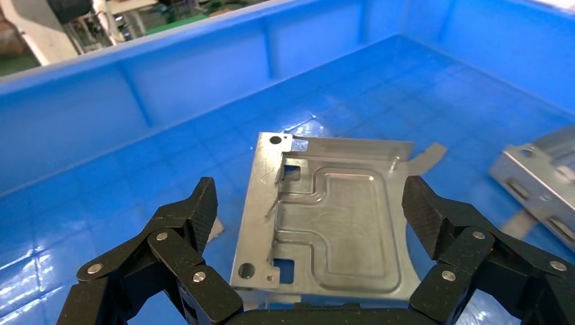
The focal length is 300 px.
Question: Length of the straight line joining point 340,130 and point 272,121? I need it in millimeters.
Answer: ~93 millimeters

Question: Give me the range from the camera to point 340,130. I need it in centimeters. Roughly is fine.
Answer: ~39 centimeters

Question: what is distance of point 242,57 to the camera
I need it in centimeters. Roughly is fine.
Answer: ~40 centimeters

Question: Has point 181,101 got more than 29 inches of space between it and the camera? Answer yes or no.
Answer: No

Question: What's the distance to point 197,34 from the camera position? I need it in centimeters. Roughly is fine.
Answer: ~35 centimeters

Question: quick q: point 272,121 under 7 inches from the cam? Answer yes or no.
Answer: No

